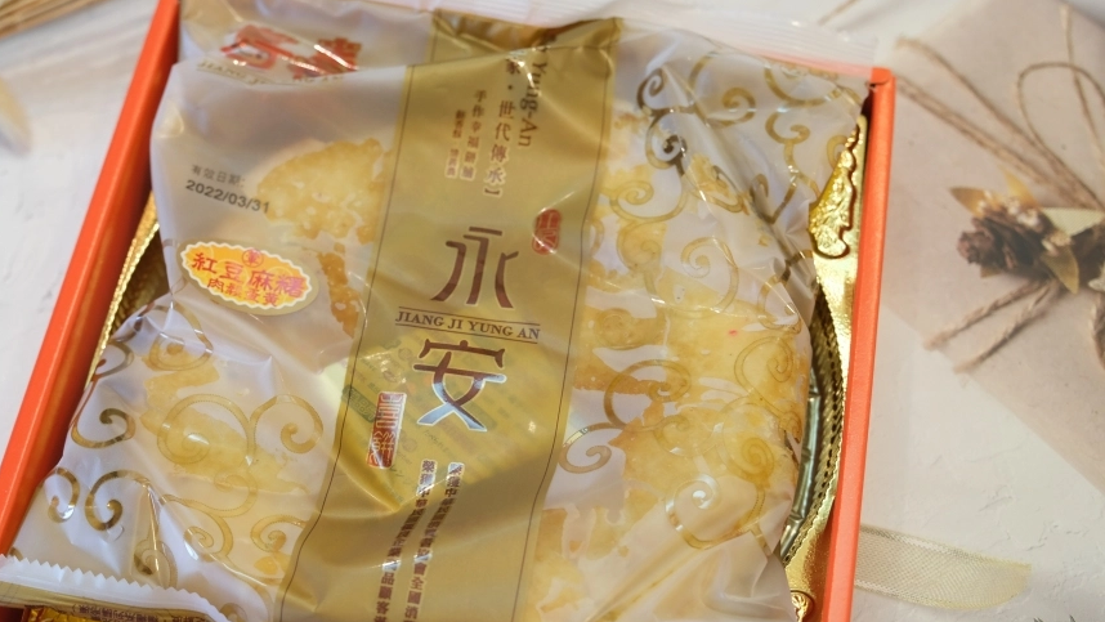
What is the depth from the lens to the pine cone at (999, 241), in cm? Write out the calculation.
Edge pixels: (962, 232), (1052, 232)
Actual span across the view ≈ 3.0 cm
Span in the image = 1052 − 962 = 90 px
Focal length ≈ 1720 px
Depth = focal length × actual span / span in the image = 1720 × 3.0 / 90 = 57.3 cm
